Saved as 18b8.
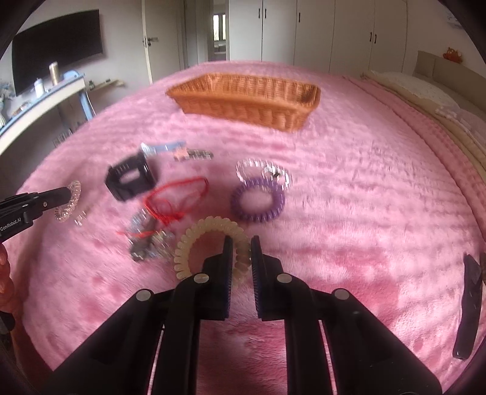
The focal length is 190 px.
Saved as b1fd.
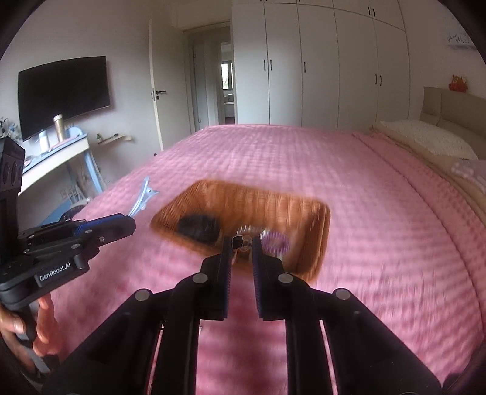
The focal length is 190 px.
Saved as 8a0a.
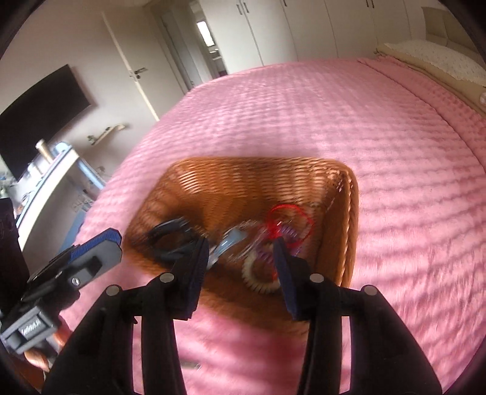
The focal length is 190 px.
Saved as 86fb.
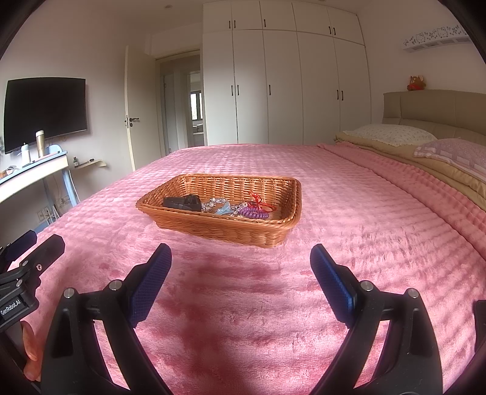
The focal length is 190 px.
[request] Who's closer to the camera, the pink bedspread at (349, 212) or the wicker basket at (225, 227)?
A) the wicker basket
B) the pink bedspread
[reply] A
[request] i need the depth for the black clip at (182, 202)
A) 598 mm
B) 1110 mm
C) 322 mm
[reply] C
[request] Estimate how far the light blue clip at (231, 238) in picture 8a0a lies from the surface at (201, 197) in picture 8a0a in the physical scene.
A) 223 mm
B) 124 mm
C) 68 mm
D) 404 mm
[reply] B
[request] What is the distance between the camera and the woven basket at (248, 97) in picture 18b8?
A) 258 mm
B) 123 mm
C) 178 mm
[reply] A
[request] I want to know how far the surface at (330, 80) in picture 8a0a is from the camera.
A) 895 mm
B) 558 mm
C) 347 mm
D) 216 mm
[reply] B
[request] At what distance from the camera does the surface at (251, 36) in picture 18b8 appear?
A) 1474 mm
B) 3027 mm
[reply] A
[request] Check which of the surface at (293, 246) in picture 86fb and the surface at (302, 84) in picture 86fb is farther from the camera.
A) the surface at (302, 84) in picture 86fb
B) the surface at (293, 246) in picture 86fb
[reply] A
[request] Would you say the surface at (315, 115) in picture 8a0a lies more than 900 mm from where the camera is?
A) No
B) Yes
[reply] A
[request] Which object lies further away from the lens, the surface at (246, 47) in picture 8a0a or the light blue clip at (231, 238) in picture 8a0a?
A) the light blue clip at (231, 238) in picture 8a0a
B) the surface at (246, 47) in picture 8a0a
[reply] B
